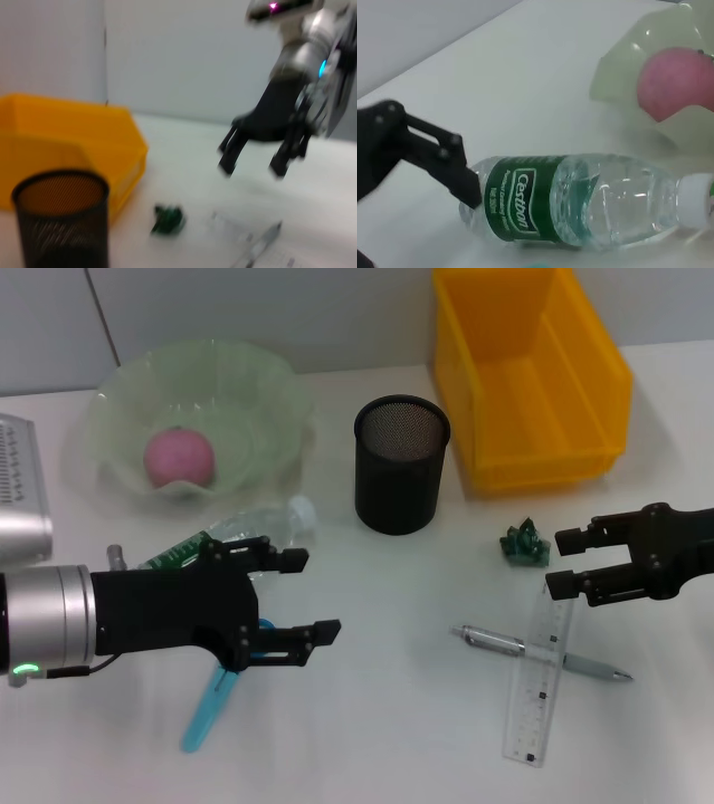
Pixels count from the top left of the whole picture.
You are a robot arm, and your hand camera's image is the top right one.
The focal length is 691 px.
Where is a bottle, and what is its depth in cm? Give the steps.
Pixel: (585, 201)
Edge pixels: (592, 153), (592, 249)
Size in the image = 249 - 153 = 96 px
True size ~ 6.0 cm
Depth = focal length * true size / size in the image = 691 * 6.0 / 96 = 43.2 cm
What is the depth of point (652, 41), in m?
0.57
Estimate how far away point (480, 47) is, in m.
0.86
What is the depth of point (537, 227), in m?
0.44
